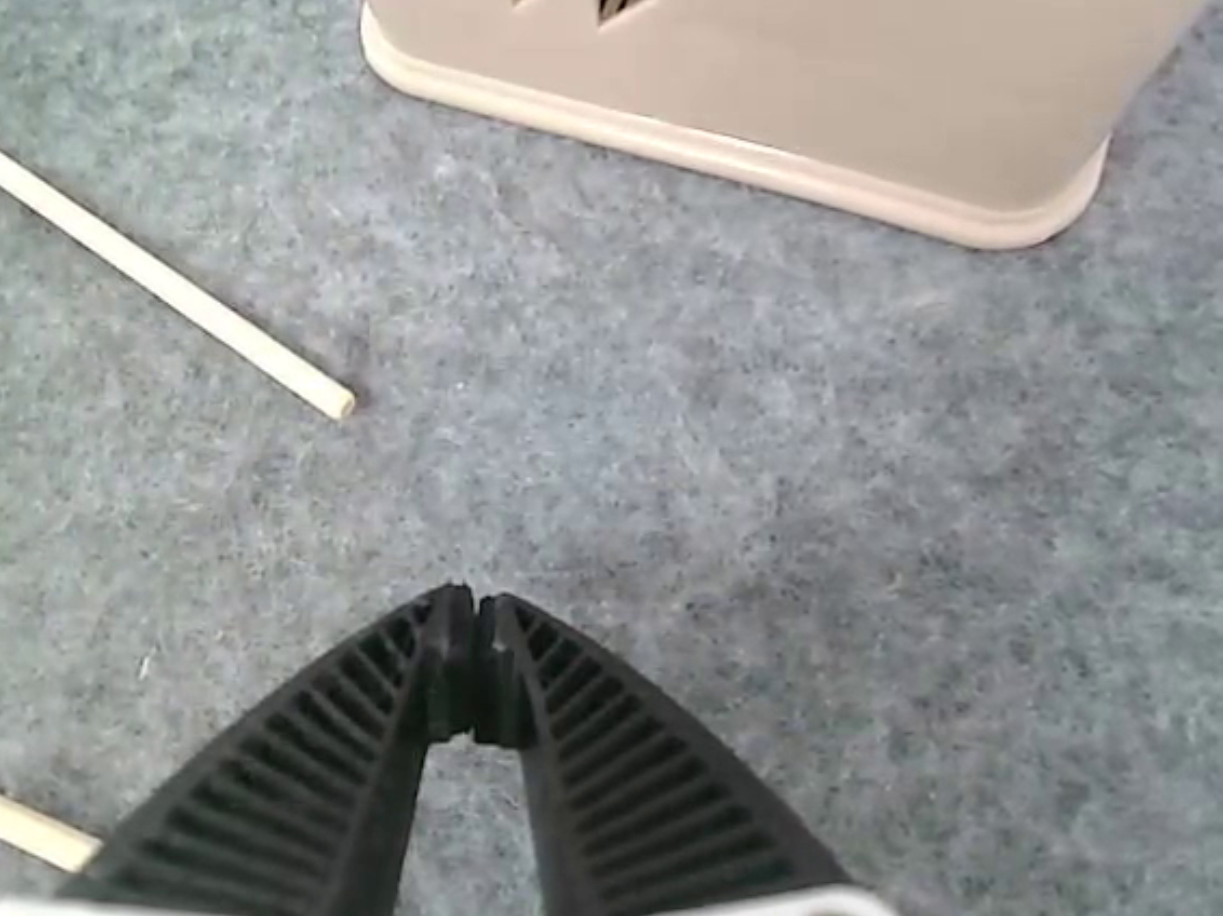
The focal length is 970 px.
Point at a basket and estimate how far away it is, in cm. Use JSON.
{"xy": [772, 68], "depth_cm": 16.0}
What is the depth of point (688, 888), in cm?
7.8
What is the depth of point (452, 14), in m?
0.177
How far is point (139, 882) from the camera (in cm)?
7.7
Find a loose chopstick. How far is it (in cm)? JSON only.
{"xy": [100, 240], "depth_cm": 19.2}
